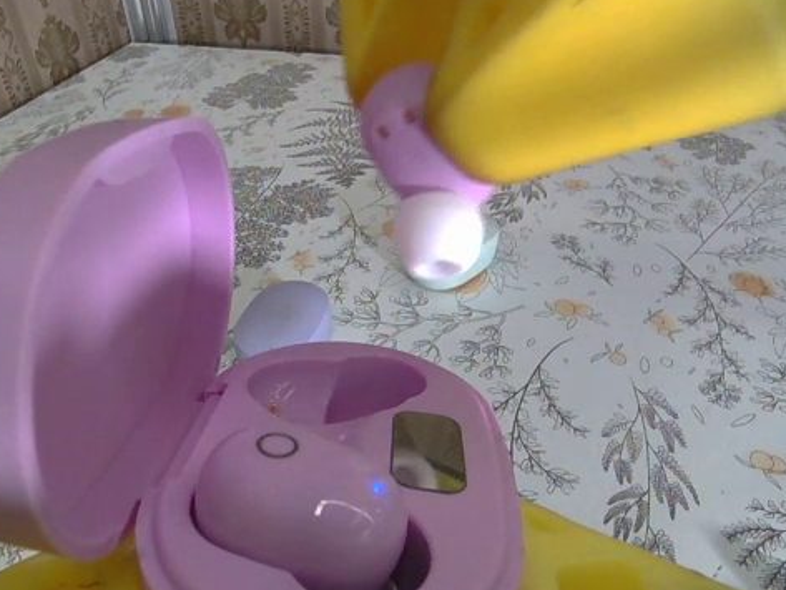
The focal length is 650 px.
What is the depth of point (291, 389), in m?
0.10
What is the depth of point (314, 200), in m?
0.45
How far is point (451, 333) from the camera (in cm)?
33.9
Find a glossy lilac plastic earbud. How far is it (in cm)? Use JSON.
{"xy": [296, 501], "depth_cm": 5.9}
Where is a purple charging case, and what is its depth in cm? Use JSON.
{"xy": [82, 404], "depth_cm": 6.8}
